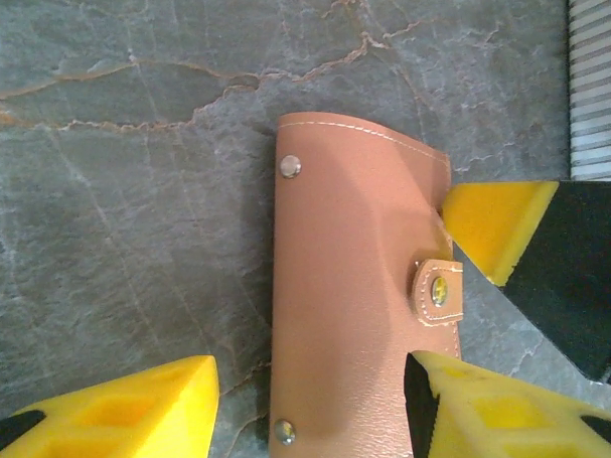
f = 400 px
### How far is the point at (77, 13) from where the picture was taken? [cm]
9.4

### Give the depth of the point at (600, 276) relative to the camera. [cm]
10.6

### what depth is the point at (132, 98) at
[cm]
10.1

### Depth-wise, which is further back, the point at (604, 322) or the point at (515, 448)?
point at (604, 322)

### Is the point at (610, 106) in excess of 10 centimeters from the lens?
yes

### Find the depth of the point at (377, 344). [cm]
11.5

